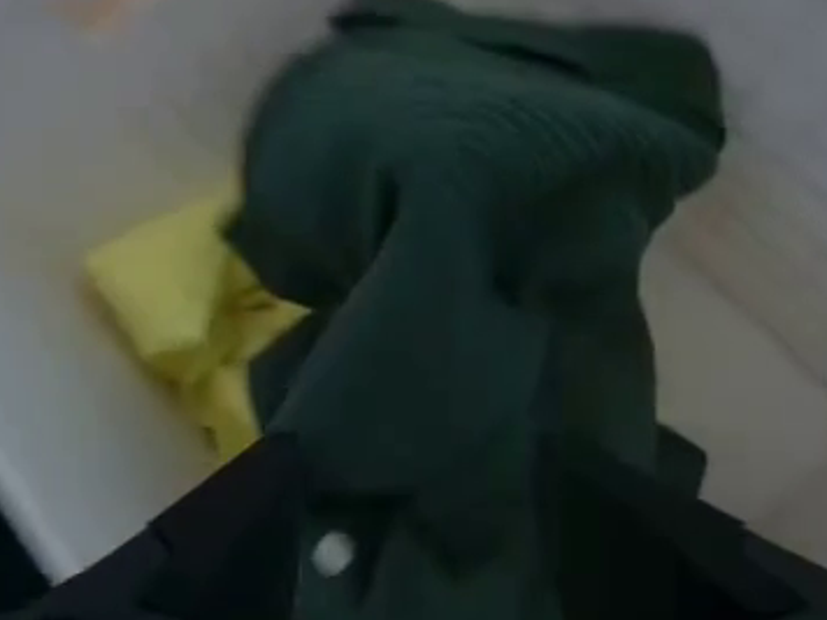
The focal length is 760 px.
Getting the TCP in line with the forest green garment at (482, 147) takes 3.3 cm to the right and 2.5 cm up.
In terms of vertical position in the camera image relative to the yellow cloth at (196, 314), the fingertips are further down.
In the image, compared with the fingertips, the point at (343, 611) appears lower.
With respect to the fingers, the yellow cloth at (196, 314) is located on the left.
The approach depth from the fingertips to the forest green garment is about 14.7 cm.
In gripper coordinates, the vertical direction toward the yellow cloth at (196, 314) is down.
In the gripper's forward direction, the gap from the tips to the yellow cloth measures 26.7 cm.
